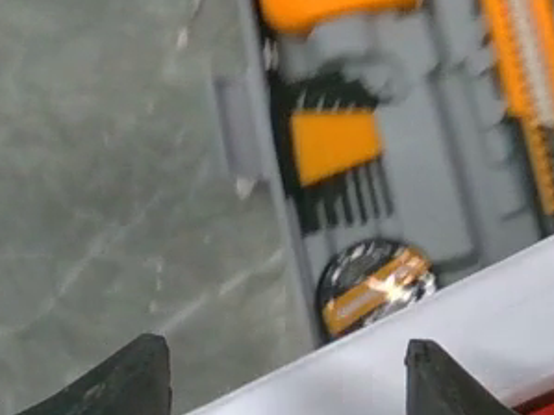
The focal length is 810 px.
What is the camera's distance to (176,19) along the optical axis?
0.35 m

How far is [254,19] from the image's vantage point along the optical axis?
1.032 feet

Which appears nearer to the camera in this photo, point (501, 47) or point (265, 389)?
point (265, 389)

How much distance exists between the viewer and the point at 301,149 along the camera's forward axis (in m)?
0.30

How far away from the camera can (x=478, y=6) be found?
0.30m

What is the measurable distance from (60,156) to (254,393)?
7.24 inches

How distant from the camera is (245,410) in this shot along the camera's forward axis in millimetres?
198

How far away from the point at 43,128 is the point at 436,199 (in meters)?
0.17

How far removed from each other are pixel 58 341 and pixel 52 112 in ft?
0.32

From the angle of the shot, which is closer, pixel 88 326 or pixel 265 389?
pixel 265 389

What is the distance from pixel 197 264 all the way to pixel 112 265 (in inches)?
1.43

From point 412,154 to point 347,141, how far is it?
0.03m

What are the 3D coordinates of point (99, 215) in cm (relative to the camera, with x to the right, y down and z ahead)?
(-7.3, 0.4, 33.7)

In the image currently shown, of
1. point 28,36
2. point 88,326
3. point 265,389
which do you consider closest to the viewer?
point 265,389

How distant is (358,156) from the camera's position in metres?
0.30

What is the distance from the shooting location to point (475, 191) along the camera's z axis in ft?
0.97

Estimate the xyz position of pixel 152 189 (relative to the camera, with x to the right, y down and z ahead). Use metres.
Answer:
(-0.050, -0.007, 0.334)

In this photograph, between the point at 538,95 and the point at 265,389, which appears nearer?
the point at 265,389

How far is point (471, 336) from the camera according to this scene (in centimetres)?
18.6

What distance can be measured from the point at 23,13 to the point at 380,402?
257 mm

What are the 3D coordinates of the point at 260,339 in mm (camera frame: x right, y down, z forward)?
(-6, 52, 312)

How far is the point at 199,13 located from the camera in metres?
0.34

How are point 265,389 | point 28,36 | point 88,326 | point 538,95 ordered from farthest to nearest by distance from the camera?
point 28,36 > point 88,326 > point 538,95 > point 265,389
